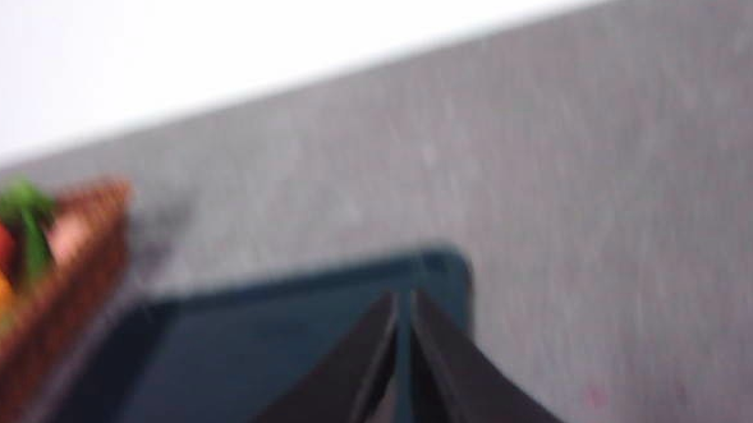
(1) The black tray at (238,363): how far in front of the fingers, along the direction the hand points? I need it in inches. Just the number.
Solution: 7.1
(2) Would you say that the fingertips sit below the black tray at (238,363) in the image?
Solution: no
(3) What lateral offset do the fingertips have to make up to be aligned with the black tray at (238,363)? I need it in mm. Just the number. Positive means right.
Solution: -99
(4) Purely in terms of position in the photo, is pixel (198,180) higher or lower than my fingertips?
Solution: higher
